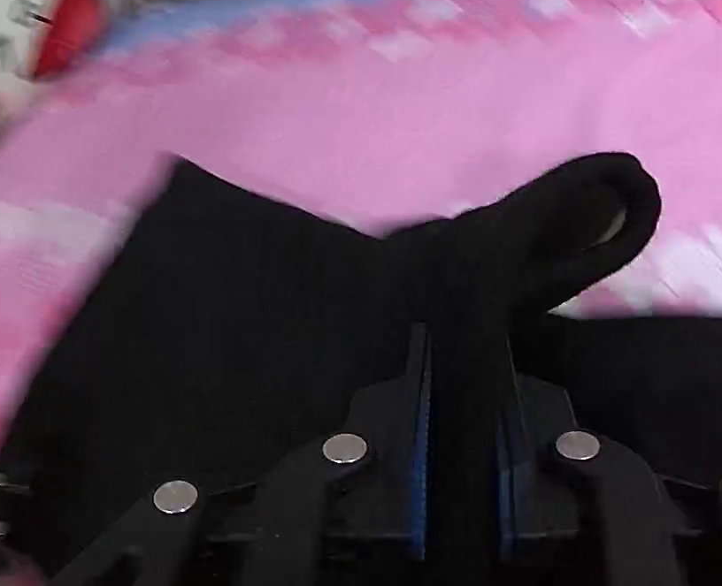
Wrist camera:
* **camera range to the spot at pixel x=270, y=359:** 8.2 inches
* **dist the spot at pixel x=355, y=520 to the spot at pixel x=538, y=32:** 14.9 inches
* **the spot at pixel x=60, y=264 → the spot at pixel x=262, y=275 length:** 10.3 inches
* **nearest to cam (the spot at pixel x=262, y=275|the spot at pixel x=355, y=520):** The spot at pixel x=355, y=520
